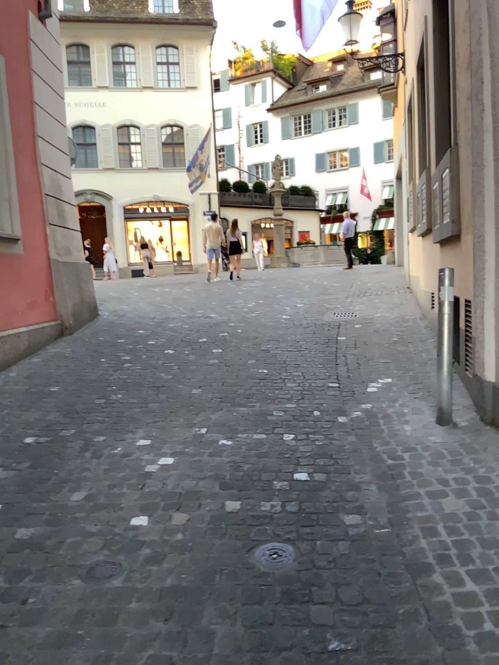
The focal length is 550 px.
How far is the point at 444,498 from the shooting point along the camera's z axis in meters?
2.80

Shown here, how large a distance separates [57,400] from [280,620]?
323 cm

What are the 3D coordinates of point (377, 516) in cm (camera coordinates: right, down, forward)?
(62, 93, 268)

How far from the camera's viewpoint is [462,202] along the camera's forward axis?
14.1 feet

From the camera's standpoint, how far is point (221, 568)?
92.4 inches

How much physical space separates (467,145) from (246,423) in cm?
258

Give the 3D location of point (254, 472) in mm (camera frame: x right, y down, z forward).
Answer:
(37, 860, 3213)

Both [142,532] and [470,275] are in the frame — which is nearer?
[142,532]

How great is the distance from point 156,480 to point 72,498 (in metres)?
0.46

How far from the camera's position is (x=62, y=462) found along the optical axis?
11.4 ft

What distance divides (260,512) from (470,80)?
313cm

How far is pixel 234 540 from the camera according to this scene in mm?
2553

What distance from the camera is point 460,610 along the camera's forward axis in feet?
6.68

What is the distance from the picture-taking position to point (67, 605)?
7.11 feet

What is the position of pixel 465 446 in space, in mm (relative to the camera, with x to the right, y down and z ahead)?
(1321, 741, 3363)

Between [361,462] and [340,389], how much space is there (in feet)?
4.55

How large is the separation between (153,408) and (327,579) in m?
2.43

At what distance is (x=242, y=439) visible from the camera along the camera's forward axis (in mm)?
3705

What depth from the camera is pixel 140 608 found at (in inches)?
83.8
